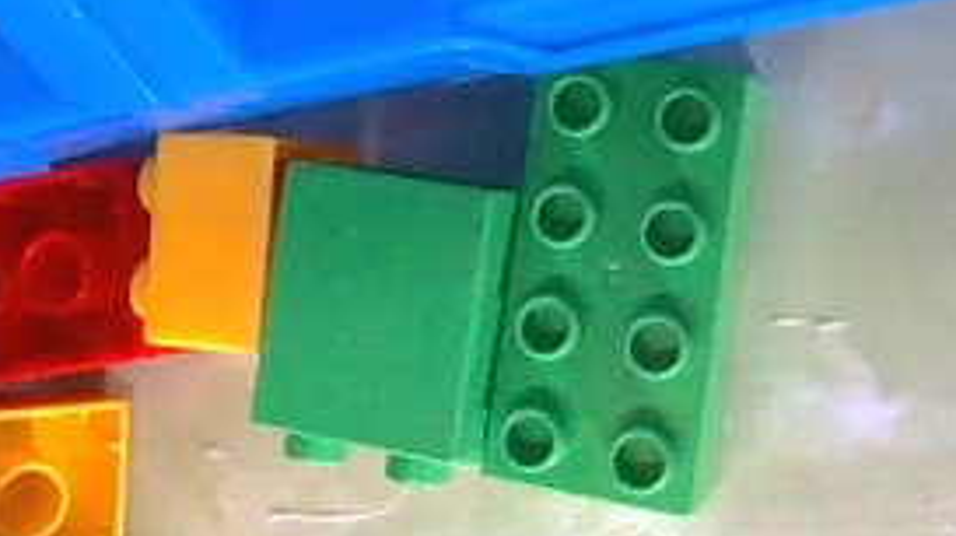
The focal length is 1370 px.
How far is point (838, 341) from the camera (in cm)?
20.7
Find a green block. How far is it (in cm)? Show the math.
Location: (383, 310)
Endpoints: (362, 446), (402, 175)
Apparent size = sqrt((402 - 362)**2 + (446 - 175)**2) = 274 px
Real size ~ 3.8 cm
Distance = focal length * real size / apparent size = 1370 * 3.8 / 274 = 19.0 cm
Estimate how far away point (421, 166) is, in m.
0.23
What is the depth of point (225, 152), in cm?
20.1
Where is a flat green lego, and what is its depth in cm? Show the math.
Location: (635, 278)
Endpoints: (593, 494), (647, 59)
Apparent size = sqrt((647 - 593)**2 + (494 - 59)**2) = 438 px
Real size ~ 6.3 cm
Distance = focal length * real size / apparent size = 1370 * 6.3 / 438 = 19.7 cm
